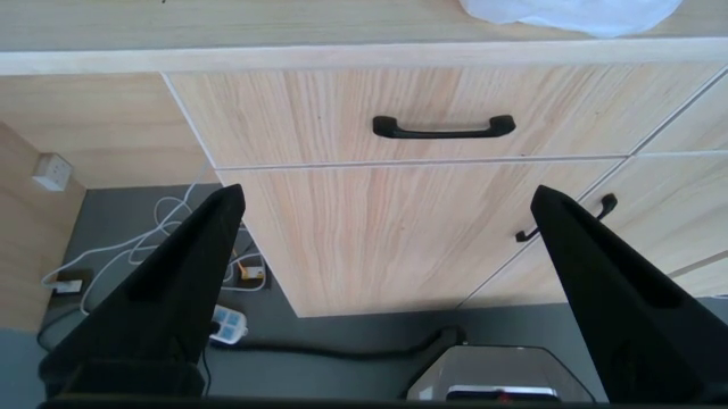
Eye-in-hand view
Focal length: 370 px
What's the distance between the point at (488, 105) and the point at (677, 215)?
(A) 22 centimeters
(B) 45 centimeters
(C) 89 centimeters
(D) 11 centimeters
B
How far back from the lens is the point at (496, 76)?
(A) 6 centimeters
(B) 11 centimeters
(C) 30 centimeters
(D) 18 centimeters
C
Range to the point at (374, 200)?
(A) 89 centimeters
(B) 24 centimeters
(C) 46 centimeters
(D) 171 centimeters
C
What is the depth value of the point at (76, 213)?
(A) 162 centimeters
(B) 111 centimeters
B
I'm trying to figure out if the point at (428, 50) or the point at (696, 385) is closer to the camera. Which?
(A) the point at (428, 50)
(B) the point at (696, 385)
B
Give the depth of the point at (677, 215) relative to the camera.
(A) 57 centimeters
(B) 85 centimeters
A
what is distance of the point at (488, 105) to the camera
(A) 33 centimeters
(B) 52 centimeters
A
